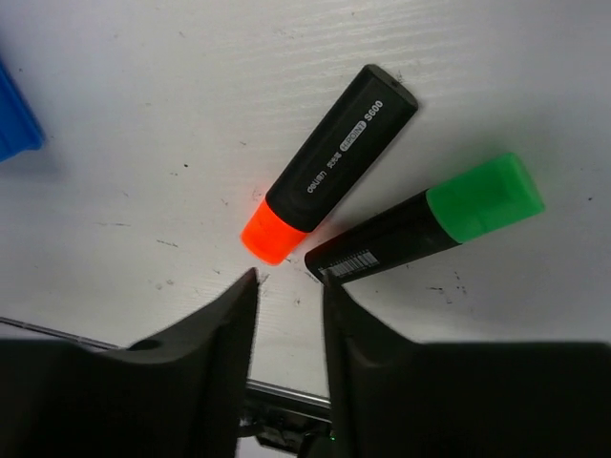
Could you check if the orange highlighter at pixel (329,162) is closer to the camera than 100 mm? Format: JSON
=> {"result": false}
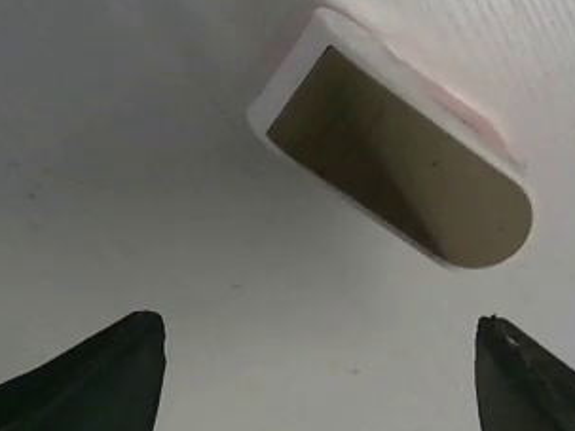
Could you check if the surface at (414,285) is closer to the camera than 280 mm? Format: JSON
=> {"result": true}
